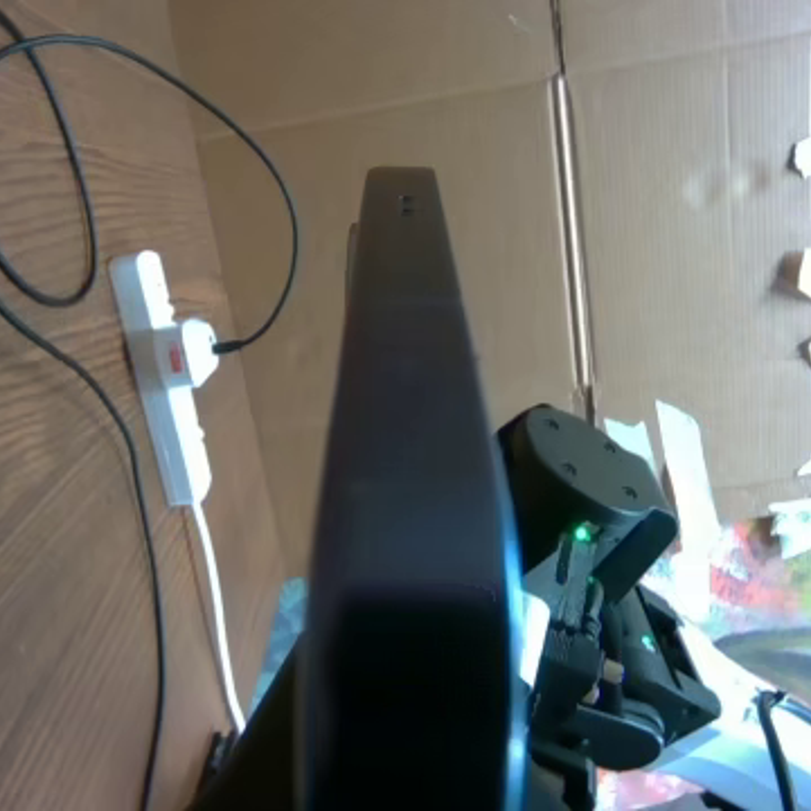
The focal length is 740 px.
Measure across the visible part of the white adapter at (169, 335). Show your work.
True size ≈ 20.6 cm
Edges: (148, 250), (209, 490)
Size in the image = √((209 − 148)² + (490 − 250)²) = 248 px
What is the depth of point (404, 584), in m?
0.05
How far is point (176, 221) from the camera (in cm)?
76.3
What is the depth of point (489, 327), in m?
0.93
